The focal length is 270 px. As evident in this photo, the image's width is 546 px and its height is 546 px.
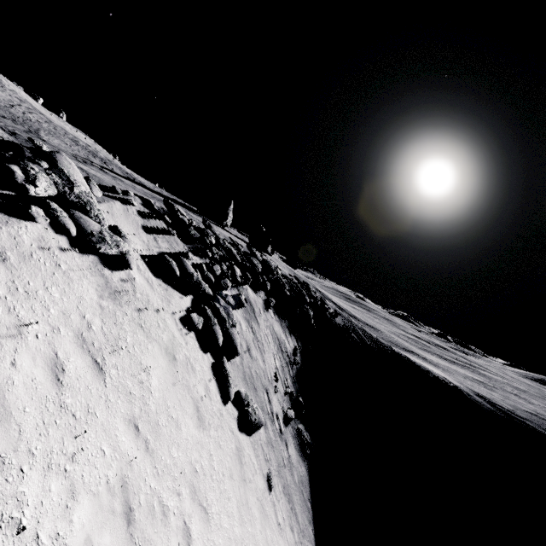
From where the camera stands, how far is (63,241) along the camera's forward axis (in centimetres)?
722

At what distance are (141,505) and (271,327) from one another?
15386 mm

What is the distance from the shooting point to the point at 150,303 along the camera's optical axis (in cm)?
952

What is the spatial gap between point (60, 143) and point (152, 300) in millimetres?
39833

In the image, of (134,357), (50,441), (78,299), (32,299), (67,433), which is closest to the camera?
(50,441)

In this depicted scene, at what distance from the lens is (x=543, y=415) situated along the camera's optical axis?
2226 inches

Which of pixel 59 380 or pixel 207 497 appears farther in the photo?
pixel 207 497

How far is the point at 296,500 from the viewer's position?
45.9 feet

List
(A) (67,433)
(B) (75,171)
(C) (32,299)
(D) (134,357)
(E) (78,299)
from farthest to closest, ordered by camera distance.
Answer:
1. (B) (75,171)
2. (D) (134,357)
3. (E) (78,299)
4. (C) (32,299)
5. (A) (67,433)

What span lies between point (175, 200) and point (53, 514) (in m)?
55.1

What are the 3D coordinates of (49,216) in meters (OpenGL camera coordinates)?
(-5.79, 1.47, -7.08)

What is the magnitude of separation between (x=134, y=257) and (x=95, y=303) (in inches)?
106

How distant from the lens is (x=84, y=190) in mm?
8703

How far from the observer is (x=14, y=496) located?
3875 mm

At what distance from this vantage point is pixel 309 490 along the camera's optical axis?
15.5 m

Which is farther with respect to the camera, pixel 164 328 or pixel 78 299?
pixel 164 328

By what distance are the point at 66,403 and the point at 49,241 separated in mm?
3926

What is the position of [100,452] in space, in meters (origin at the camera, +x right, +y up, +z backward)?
(-3.44, -3.57, -5.43)

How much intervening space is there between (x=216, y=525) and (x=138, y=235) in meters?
10.7

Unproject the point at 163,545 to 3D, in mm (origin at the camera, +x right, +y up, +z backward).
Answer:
(-2394, -5952, -5961)

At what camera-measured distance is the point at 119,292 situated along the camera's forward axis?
840 cm

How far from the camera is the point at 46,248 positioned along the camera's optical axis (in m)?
6.53
